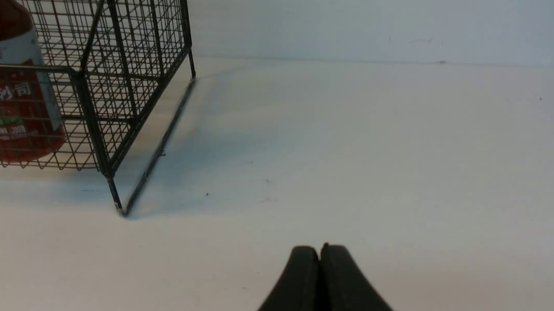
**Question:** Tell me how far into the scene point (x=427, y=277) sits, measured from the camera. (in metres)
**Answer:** 0.313 metres

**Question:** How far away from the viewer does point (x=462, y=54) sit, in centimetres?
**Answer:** 56.5 centimetres

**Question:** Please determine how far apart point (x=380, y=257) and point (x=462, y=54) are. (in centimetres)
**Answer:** 34.5 centimetres

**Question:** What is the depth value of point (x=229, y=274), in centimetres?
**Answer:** 31.8 centimetres

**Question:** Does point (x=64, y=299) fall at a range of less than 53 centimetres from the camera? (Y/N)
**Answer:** Y

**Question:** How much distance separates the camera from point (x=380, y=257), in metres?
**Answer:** 0.327 metres

